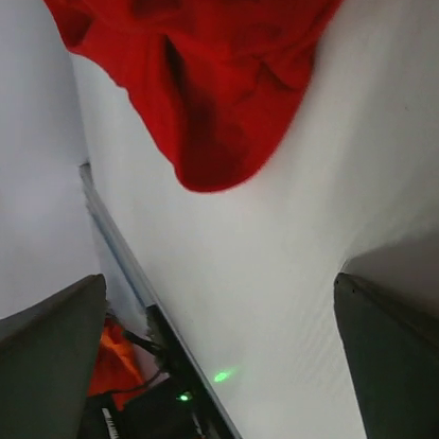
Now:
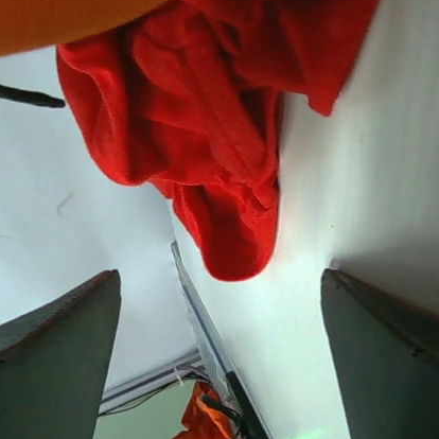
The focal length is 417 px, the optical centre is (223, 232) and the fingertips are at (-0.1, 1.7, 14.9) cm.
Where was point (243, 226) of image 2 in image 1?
[225, 125]
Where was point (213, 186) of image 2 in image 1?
[202, 63]
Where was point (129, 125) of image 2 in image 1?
out of view
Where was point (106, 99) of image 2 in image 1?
out of view
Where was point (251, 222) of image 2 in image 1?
[246, 117]
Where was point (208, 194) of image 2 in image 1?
[186, 78]
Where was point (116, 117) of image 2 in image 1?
out of view
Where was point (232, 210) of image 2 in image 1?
[212, 104]
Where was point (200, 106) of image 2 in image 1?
out of view
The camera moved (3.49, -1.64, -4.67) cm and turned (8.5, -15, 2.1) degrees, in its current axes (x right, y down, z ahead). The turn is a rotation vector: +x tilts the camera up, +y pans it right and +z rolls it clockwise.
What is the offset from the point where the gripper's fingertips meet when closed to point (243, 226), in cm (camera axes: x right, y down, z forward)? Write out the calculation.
Match in image 1: (225, 125)
Lens distortion: small
Corrected for the turn = (225, 125) rotated by (-8.5, 15, -2.1) degrees = (333, 185)
Parallax in x = 333 - 243 = 90 px
Pixels from centre = 333 - 223 = 110 px
Depth = (focal length * move right - pixels from centre * move ahead) / parallax = (417 * 3.49 - 110 * (-4.67)) / 90 = (1455.33 - (-513.7)) / 90 = 1969.03 / 90 = 21.9 cm
Right of the camera = (x - centre x) * depth / focal length = (243 - 223) * 21.9 / 417 = 1.1 cm
Down from the camera = (y - centre y) * depth / focal length = (226 - 232) * 21.9 / 417 = -0.3 cm
Offset = (right, down, depth) - fingertips = (1.1, -0.3, 21.9) - (-0.1, 1.7, 14.9) = (1.2, -2.0, 7.0) cm
Between the fingers? no
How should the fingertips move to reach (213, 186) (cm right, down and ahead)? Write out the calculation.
Match in image 1: (202, 63)
Lens distortion: small
Corrected for the turn = (202, 63) rotated by (-8.5, 15, -2.1) degrees = (306, 128)
Parallax in x = 306 - 213 = 93 px
Pixels from centre = 306 - 223 = 83 px
Depth = (focal length * move right - pixels from centre * move ahead) / parallax = (417 * 3.49 - 83 * (-4.67)) / 93 = (1455.33 - (-387.61)) / 93 = 1842.94 / 93 = 19.8 cm
Right of the camera = (x - centre x) * depth / focal length = (213 - 223) * 19.8 / 417 = -0.5 cm
Down from the camera = (y - centre y) * depth / focal length = (186 - 232) * 19.8 / 417 = -2.2 cm
Offset = (right, down, depth) - fingertips = (-0.5, -2.2, 19.8) - (-0.1, 1.7, 14.9) = (-0.4, -3.9, 4.9) cm
Between the fingers? no
